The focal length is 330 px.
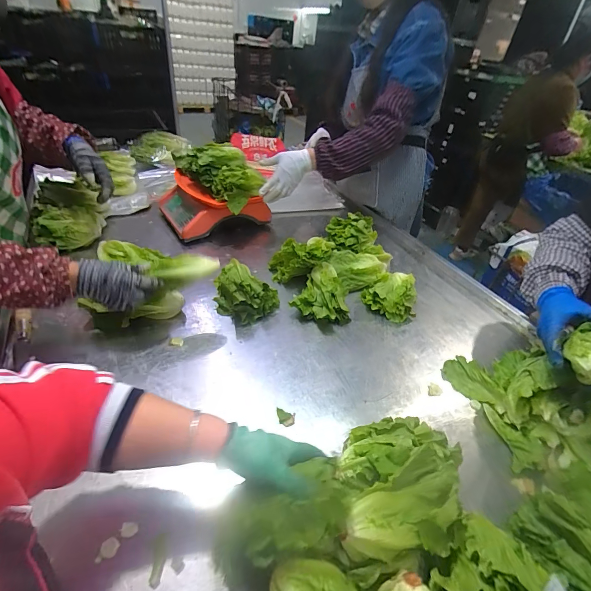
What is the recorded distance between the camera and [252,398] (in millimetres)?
594

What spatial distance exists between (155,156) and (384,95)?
2.897ft

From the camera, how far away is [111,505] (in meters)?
0.445

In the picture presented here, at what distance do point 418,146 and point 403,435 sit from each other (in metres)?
0.971

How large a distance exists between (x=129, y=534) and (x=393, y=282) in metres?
0.701

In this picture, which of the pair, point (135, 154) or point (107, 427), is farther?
point (135, 154)

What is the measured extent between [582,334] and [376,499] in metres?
0.432

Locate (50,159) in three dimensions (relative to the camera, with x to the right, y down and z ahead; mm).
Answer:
(-615, -340, 829)

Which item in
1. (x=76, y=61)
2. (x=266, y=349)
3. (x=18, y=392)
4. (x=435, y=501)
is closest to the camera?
(x=18, y=392)

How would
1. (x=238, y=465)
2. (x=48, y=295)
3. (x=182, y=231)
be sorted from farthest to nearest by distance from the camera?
1. (x=182, y=231)
2. (x=48, y=295)
3. (x=238, y=465)

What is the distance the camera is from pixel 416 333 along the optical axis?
773mm

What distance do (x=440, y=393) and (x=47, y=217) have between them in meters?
1.006

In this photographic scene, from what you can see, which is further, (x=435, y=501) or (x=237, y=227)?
(x=237, y=227)

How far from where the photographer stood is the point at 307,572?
1.072ft

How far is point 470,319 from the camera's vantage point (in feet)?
2.719

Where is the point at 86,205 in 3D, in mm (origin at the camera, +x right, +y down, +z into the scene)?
(-566, -242, 894)

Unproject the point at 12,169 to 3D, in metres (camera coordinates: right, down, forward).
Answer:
(-0.582, -0.260, 0.681)

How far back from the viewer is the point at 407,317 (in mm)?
801

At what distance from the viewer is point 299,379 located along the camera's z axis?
646 millimetres

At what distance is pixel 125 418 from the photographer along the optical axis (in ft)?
1.232

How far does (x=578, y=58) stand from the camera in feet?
6.164

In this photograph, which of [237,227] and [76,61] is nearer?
[237,227]

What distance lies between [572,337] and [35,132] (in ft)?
3.941
